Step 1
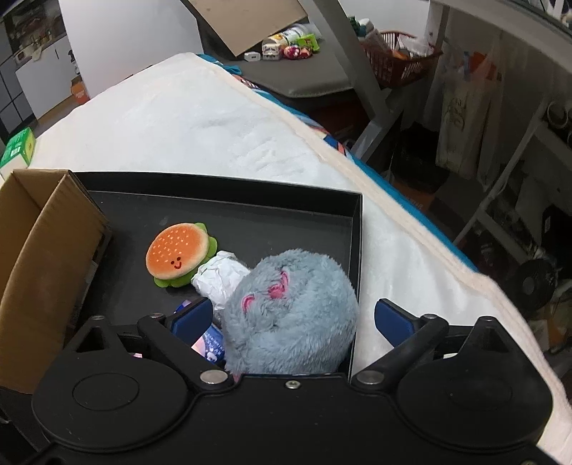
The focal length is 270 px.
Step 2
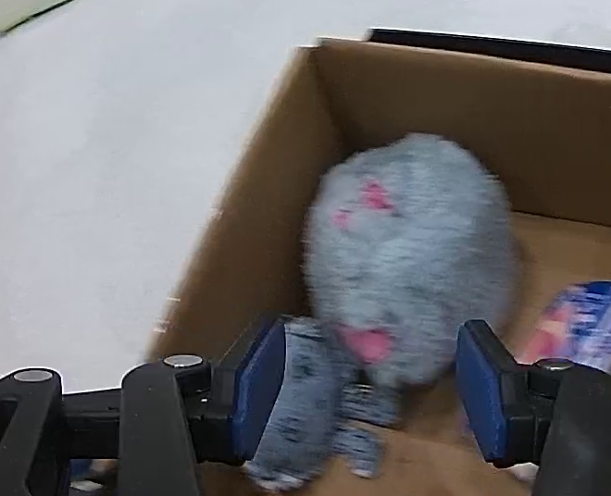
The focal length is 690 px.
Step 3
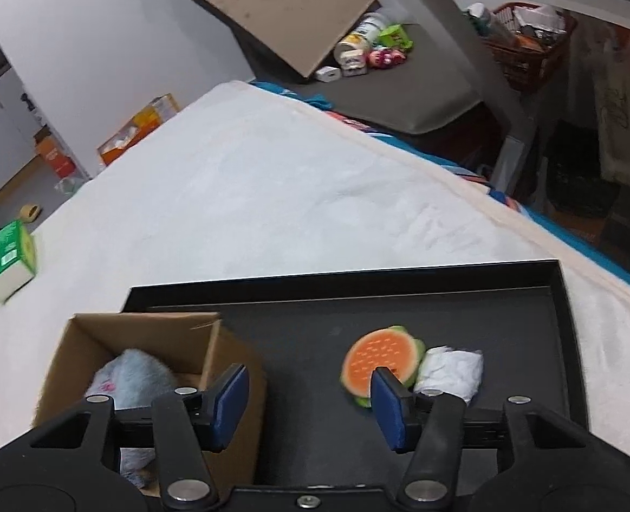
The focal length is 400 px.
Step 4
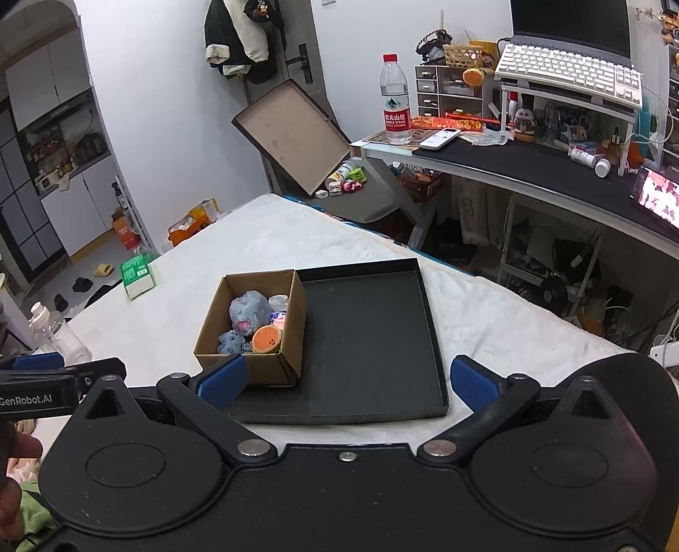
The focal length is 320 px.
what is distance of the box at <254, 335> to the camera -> It's 20.9 inches away.
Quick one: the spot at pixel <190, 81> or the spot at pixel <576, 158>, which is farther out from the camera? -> The farther one is the spot at pixel <190, 81>.
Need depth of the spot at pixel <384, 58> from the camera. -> 22.6 inches or so.
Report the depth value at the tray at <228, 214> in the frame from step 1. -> About 10.0 inches.
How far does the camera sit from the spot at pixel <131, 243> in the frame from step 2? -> It's about 15.3 inches away.
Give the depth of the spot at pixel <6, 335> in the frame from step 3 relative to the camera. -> That's 19.9 inches.
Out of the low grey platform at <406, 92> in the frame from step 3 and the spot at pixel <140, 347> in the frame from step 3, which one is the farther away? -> It would be the low grey platform at <406, 92> in the frame from step 3.
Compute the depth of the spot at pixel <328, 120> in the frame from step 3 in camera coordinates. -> Looks like 21.5 inches.
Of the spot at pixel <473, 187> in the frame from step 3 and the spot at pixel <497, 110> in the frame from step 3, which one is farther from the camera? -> The spot at pixel <497, 110> in the frame from step 3 is further away.
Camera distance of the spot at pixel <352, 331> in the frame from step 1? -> Estimated at 5.7 inches.
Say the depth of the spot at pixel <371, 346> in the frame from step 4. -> Close to 21.7 inches.
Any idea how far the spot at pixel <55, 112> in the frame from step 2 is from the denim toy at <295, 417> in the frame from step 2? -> About 13.3 inches.
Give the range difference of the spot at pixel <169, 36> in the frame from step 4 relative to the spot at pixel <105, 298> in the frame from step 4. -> Around 14.2 inches deeper.
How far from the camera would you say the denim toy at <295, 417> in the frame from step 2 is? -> About 10.0 inches from the camera.
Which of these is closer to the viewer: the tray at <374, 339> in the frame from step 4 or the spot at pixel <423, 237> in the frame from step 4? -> The closer one is the tray at <374, 339> in the frame from step 4.
